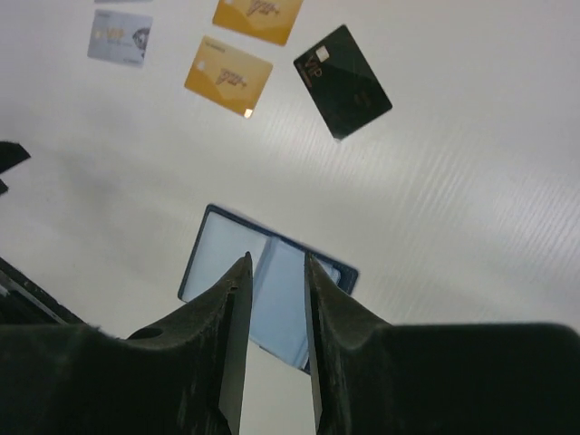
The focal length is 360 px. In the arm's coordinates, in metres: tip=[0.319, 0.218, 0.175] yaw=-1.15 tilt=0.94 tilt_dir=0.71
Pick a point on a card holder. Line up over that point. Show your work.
Card holder: at (227, 236)
Going straight down, the gripper lands at: (354, 245)
Offset right in the picture ≈ -0.115 m
Offset up in the picture ≈ 0.008 m
Picture right, in the arm's axes = (cos(yaw), sin(yaw)) = (cos(-1.15), sin(-1.15)) = (0.408, -0.913)
Picture up, in the arm's axes = (-sin(yaw), cos(yaw)) = (0.913, 0.408)
Move = offset right × picture right + offset up × picture up = -0.115 × (0.408, -0.913) + 0.008 × (0.913, 0.408) = (-0.040, 0.108) m
New position = tip + move = (0.319, 0.218) + (-0.040, 0.108) = (0.279, 0.326) m
Distance to move = √((-0.040)² + 0.108²) = 0.115 m
Lined up already (within 0.02 m)? 0.115 ≥ 0.02, so no
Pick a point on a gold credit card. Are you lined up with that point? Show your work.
Gold credit card: at (266, 20)
Going straight down, the gripper lands at: (354, 245)
Offset right in the picture ≈ -0.077 m
Offset up in the picture ≈ 0.205 m
Picture right, in the arm's axes = (cos(yaw), sin(yaw)) = (cos(-1.15), sin(-1.15)) = (0.408, -0.913)
Picture up, in the arm's axes = (-sin(yaw), cos(yaw)) = (0.913, 0.408)
Move = offset right × picture right + offset up × picture up = -0.077 × (0.408, -0.913) + 0.205 × (0.913, 0.408) = (0.156, 0.154) m
New position = tip + move = (0.319, 0.218) + (0.156, 0.154) = (0.475, 0.372) m
Distance to move = √(0.156² + 0.154²) = 0.219 m
Lined up (within 0.02 m)? 0.219 ≥ 0.02, so no
